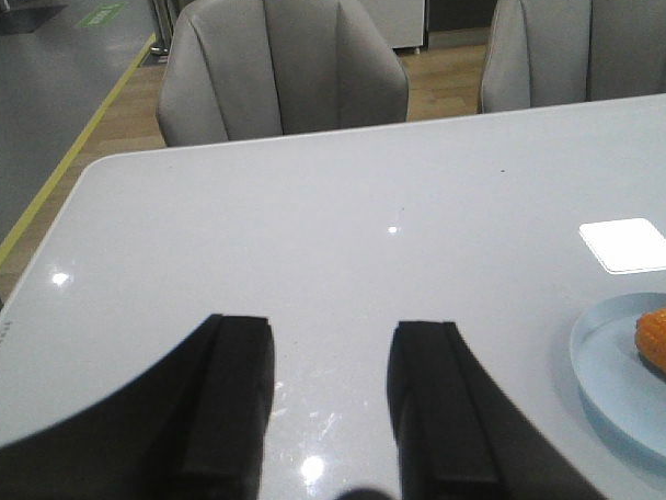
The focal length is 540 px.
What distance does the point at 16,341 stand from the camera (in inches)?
22.30

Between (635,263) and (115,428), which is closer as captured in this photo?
(115,428)

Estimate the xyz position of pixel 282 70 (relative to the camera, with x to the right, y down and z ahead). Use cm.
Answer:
(-10.6, -37.2, 110.6)

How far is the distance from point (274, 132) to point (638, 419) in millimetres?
891

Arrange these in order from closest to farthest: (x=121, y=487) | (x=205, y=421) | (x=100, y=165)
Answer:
(x=121, y=487) < (x=205, y=421) < (x=100, y=165)

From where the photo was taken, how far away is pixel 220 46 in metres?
1.049

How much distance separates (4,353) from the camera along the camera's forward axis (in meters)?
0.556

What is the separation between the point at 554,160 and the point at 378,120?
0.411 meters

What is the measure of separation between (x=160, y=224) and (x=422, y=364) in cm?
66.4

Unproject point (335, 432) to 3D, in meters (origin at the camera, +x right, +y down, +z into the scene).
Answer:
(0.002, 0.151, 0.453)

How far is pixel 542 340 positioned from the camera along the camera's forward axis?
0.508m

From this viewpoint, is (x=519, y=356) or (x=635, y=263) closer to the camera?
(x=519, y=356)

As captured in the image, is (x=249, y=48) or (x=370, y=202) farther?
(x=249, y=48)

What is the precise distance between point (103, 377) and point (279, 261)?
220 millimetres

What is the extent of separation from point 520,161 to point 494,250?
0.678 feet

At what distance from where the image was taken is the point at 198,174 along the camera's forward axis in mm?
803

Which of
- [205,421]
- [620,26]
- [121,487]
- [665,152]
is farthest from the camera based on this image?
[620,26]

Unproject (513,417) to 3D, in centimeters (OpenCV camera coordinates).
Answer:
(2.8, 2.6, 8.5)

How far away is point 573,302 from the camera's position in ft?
1.781

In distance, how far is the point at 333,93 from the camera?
110.2 centimetres

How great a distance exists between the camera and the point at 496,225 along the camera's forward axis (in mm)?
650

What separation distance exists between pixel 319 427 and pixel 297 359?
77 mm

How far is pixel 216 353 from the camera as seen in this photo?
0.102 meters
